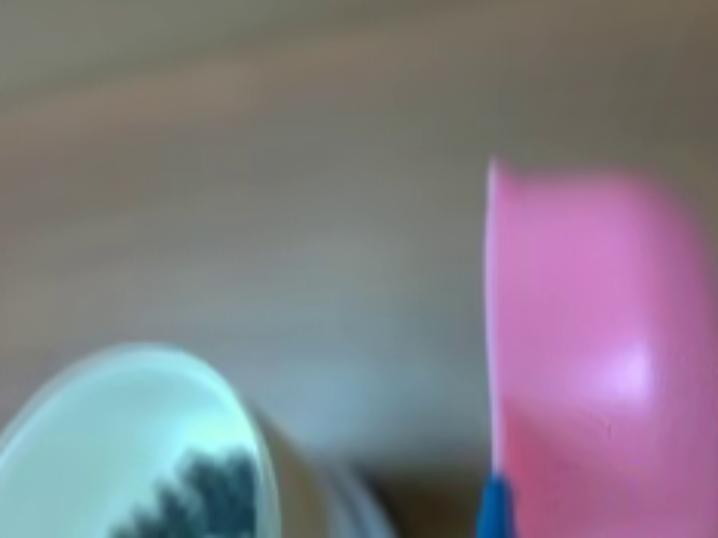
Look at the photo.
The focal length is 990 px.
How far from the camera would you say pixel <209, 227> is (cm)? 59.0cm.
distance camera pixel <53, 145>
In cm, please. 71.2cm.
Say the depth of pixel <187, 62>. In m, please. 0.663m.
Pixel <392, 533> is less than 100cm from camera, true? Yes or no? Yes.
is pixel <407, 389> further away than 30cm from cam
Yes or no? Yes.
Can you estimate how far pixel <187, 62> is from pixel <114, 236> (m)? 0.122m.
